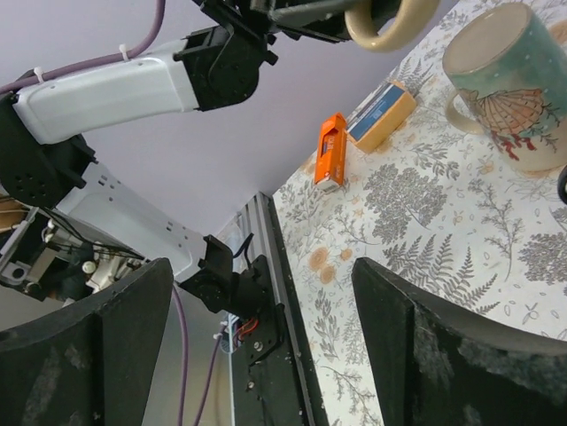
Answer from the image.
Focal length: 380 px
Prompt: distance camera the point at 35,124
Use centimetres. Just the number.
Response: 37.8

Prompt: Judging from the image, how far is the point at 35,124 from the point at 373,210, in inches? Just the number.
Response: 16.7

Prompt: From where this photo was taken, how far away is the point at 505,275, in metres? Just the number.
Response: 0.361

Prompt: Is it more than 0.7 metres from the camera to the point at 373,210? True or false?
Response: False

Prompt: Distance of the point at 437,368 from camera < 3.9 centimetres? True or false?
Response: False

